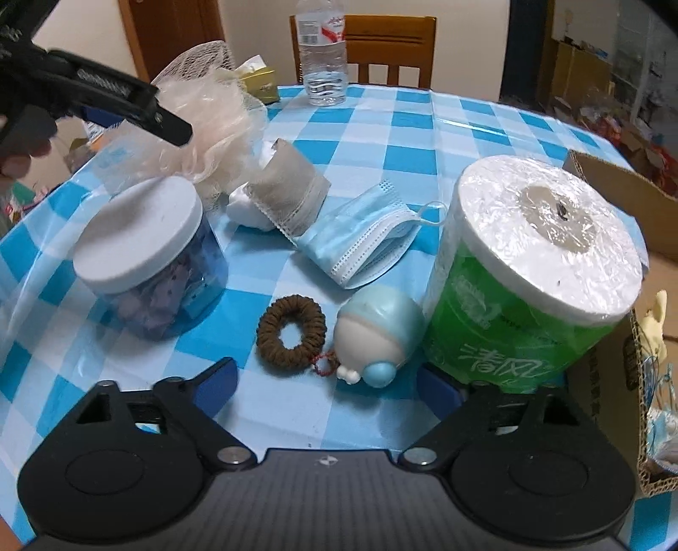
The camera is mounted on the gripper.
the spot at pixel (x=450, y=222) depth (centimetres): 12.6
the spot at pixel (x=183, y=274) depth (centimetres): 17.9
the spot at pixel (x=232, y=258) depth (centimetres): 24.0
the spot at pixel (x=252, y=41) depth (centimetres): 153.7
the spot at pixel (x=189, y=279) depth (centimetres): 18.5
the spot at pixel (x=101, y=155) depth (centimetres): 20.2
